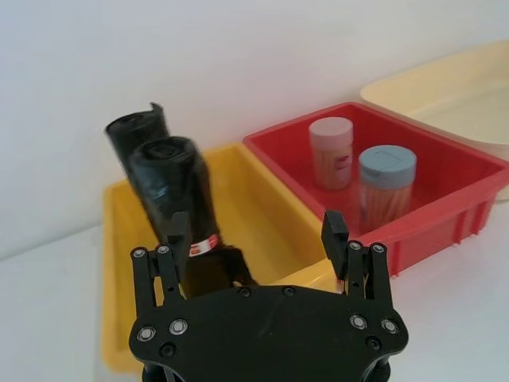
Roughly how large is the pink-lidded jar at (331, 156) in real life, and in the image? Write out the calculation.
Actual span ≈ 9.4 cm
Edges: (331, 117), (331, 189)
Span in the image = 189 − 117 = 72 px
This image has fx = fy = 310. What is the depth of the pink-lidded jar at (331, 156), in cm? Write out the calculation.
Distance from the camera = focal length × actual span / span in the image = 310 × 9.4 / 72 = 40.5 cm
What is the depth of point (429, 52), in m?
0.551
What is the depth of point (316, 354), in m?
0.094
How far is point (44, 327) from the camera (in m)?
0.330
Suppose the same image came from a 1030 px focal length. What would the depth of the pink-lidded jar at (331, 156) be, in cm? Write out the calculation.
Distance from the camera = focal length × actual span / span in the image = 1030 × 9.4 / 72 = 134.5 cm
